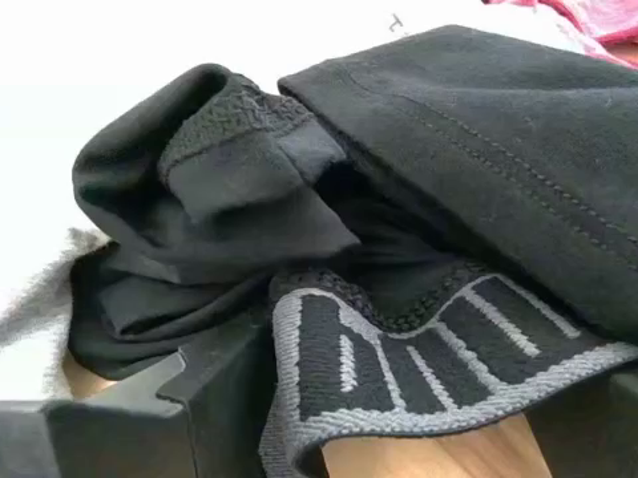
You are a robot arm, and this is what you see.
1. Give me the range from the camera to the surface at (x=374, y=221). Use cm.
9.6
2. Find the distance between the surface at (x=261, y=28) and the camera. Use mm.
193
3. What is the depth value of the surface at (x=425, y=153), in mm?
86
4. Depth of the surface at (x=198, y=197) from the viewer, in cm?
8.8
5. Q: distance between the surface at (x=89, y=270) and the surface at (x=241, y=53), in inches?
4.3
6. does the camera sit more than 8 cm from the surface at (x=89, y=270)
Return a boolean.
true
